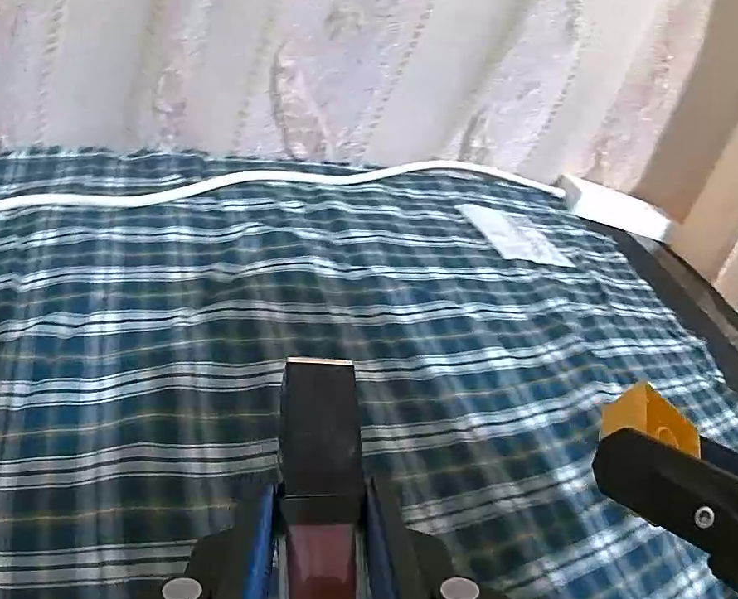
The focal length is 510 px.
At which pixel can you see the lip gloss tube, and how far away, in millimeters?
(323,596), 94 millimeters

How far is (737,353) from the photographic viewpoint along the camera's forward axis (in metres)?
0.39

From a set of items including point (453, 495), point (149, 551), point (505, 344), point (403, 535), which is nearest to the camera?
point (403, 535)

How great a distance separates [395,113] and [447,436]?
28.2 cm

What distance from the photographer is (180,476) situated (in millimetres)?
160

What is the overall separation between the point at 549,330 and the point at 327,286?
0.14m

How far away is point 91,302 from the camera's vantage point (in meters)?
0.21

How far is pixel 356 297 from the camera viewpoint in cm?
27.3

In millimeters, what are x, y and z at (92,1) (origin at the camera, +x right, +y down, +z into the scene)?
(-165, -197, 248)

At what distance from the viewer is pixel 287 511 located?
0.340 feet

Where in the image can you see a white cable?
[157,198]

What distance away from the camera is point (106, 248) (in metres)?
0.25

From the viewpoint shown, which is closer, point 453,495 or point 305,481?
point 305,481

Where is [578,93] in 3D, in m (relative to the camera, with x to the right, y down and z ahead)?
(0.203, -0.201, 0.433)

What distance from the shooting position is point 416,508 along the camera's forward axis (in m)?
0.18

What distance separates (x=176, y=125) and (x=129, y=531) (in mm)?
296

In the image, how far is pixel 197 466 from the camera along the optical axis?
166mm

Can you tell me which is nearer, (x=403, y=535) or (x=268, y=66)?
(x=403, y=535)

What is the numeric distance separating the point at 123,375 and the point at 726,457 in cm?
22.7
